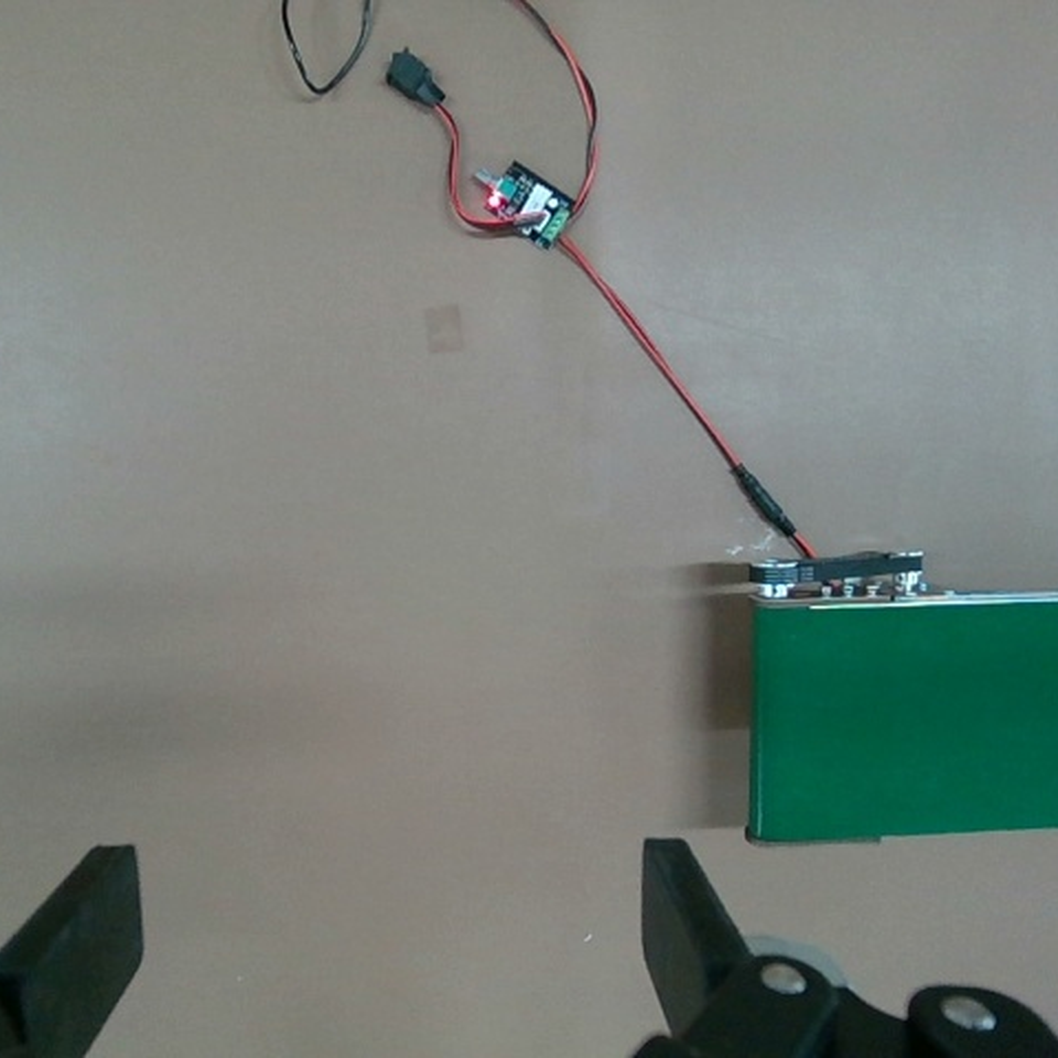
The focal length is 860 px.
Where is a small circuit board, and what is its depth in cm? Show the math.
Location: (519, 197)
Edges: (481, 172), (563, 228)
Size in pixels = √((563 − 481)² + (228 − 172)²) = 99 px
Real size ≈ 6.4 cm
Depth = focal length × real size / size in pixels = 860 × 6.4 / 99 = 55.6 cm
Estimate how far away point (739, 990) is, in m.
0.104
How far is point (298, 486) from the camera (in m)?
0.566
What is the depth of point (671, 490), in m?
0.575
